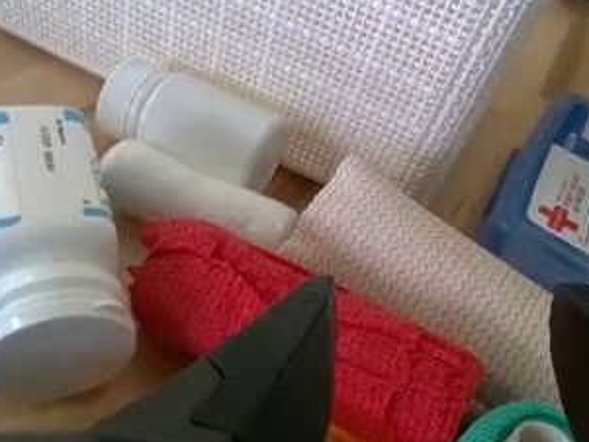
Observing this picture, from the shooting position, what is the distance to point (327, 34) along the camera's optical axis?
0.262 m

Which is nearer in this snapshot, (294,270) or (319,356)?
(319,356)

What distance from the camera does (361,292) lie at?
0.739 feet

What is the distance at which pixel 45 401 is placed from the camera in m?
0.212

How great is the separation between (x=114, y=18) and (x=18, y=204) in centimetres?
15.9

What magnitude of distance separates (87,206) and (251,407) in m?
0.142

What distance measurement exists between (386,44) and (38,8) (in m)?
0.187

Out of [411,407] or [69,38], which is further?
[69,38]

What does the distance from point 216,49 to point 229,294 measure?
0.449 ft

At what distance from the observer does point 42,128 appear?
216 millimetres

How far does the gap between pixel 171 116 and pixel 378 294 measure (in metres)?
0.115

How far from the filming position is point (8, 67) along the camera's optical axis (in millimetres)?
340

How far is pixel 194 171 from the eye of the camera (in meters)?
0.257

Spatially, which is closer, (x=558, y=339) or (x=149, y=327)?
(x=558, y=339)

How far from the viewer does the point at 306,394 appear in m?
0.084

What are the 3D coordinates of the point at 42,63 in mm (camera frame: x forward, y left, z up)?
(347, 129, 82)

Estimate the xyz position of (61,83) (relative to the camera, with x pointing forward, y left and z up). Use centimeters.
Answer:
(34.0, 11.7, 7.1)

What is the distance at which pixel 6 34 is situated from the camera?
36.1 centimetres

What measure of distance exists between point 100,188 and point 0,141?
34 mm

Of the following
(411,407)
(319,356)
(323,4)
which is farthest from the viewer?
(323,4)

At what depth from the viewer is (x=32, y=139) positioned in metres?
0.211

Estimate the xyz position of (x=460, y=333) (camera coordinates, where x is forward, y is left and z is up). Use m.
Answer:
(0.211, -0.057, -0.038)

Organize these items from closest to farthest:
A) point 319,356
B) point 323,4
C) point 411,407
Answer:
point 319,356
point 411,407
point 323,4
